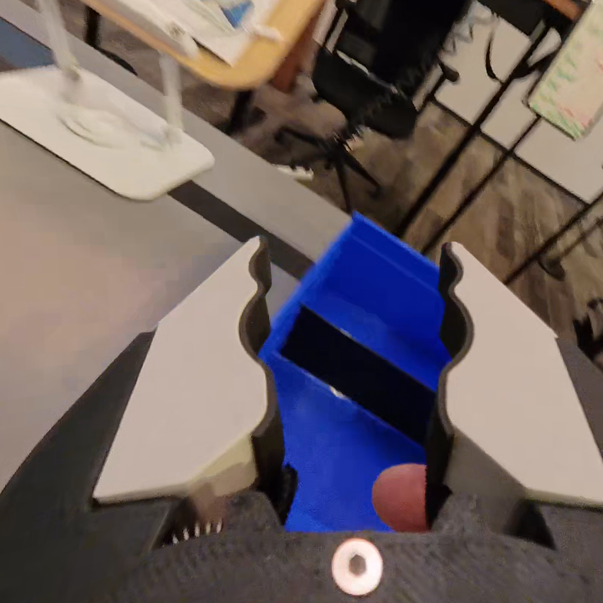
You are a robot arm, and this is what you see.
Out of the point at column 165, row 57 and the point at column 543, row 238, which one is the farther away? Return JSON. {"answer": "point at column 543, row 238"}
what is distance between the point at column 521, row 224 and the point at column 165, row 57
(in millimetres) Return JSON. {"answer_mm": 3256}
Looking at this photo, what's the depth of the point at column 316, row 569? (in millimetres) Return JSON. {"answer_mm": 51}
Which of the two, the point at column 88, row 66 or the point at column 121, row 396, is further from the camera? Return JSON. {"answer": "point at column 88, row 66"}
